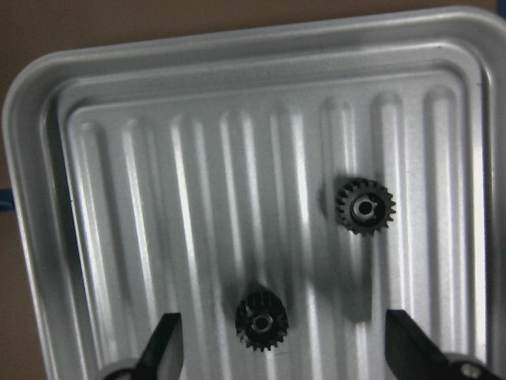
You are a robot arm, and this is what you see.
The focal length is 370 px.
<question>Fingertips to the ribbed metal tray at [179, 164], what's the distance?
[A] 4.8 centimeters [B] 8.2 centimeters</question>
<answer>[B]</answer>
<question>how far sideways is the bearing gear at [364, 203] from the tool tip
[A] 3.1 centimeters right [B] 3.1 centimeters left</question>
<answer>[A]</answer>
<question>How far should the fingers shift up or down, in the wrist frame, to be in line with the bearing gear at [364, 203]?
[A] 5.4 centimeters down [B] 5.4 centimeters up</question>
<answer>[B]</answer>
